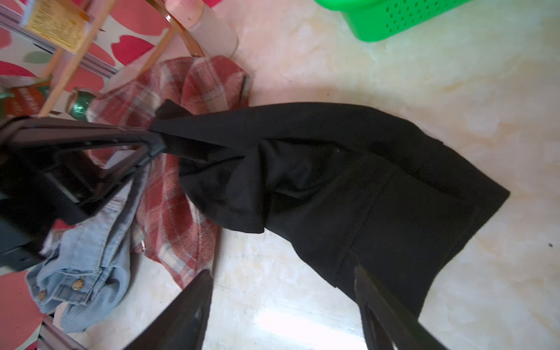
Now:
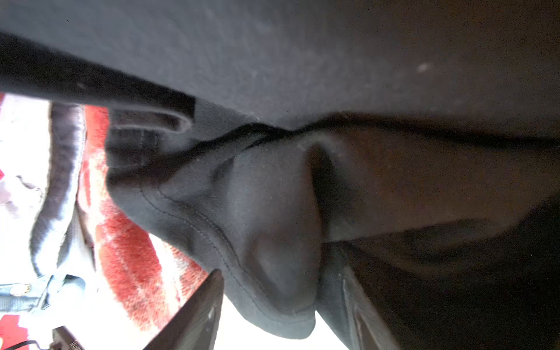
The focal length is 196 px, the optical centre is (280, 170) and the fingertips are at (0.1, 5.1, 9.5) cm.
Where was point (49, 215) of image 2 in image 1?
[120, 221]
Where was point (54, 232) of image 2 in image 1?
[119, 233]
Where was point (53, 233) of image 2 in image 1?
[119, 232]
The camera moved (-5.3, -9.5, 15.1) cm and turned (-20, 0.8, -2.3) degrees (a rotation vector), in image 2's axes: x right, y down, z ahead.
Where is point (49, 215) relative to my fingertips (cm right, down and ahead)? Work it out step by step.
Match in image 1: (120, 221)
Lens distortion: small
With the camera's turn undone = (120, 221) rotated by (20, -0.8, 2.3) degrees = (119, 145)
Shift in x = 119 − 49 = 70 px
Pixels from centre = 119 − 280 = -161 px
Depth = (focal length × move right − pixels from centre × move ahead) ÷ shift = (196 × (-5.3) − (-161) × 15.1) ÷ 70 = (-1038.8 − (-2431.1)) ÷ 70 = 1392.3 ÷ 70 = 19.9 cm
Right of the camera ≈ -23.5 cm
Down from the camera ≈ 4.3 cm
From the fingertips = (right, down, depth) − fingertips = (-23.5, 4.3, 19.9) − (0.1, 5.1, 9.5) = (-23.6, -0.8, 10.4) cm
Between the fingers? no
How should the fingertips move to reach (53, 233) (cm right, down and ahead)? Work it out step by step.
Match in image 1: (119, 232)
Lens distortion: small
With the camera's turn undone = (119, 232) rotated by (20, -0.8, 2.3) degrees = (120, 156)
Shift in y = 156 − 233 = -77 px
Pixels from centre = 156 − 170 = -14 px
Depth = (focal length × move down − pixels from centre × move ahead) ÷ shift = (196 × (-9.5) − (-14) × 15.1) ÷ (-77) = (-1862 − (-211.4)) ÷ (-77) = -1650.6 ÷ (-77) = 21.4 cm
Right of the camera ≈ -24.8 cm
Down from the camera ≈ 6.4 cm
From the fingertips = (right, down, depth) − fingertips = (-24.8, 6.4, 21.4) − (0.1, 5.1, 9.5) = (-24.9, 1.3, 11.9) cm
Between the fingers? no
